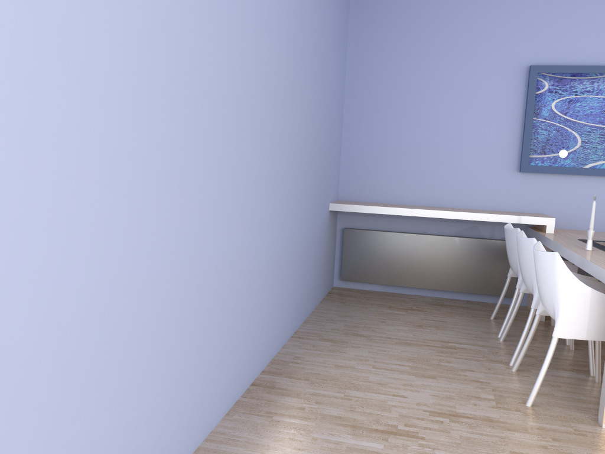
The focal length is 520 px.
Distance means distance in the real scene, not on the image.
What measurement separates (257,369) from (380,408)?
703mm

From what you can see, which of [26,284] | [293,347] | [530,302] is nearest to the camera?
[26,284]

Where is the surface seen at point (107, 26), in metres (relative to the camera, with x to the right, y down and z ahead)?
(-0.50, -0.51, 1.34)

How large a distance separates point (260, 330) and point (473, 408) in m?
1.16

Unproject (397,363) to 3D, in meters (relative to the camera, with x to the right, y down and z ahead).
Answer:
(0.57, 0.82, 3.16)

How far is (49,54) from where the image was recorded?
1.15m

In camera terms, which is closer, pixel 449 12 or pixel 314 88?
pixel 314 88

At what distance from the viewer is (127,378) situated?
1560mm

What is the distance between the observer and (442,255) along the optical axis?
476 cm

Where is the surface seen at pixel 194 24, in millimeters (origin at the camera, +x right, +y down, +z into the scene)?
(-373, -700, 1813)

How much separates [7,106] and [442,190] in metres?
4.18

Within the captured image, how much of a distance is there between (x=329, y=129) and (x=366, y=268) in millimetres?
1392

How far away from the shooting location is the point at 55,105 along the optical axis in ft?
3.86

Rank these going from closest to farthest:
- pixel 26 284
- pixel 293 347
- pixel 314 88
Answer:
pixel 26 284 → pixel 293 347 → pixel 314 88

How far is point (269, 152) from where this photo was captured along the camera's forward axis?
9.04 ft

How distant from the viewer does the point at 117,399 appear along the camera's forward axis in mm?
1519

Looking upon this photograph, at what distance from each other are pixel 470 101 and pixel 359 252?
5.51ft

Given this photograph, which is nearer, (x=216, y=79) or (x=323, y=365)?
(x=216, y=79)

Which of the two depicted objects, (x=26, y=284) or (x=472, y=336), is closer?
(x=26, y=284)

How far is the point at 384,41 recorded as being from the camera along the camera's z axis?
477 centimetres

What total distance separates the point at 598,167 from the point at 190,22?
389cm

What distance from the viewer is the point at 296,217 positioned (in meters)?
3.44

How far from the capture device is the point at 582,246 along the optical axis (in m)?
3.43
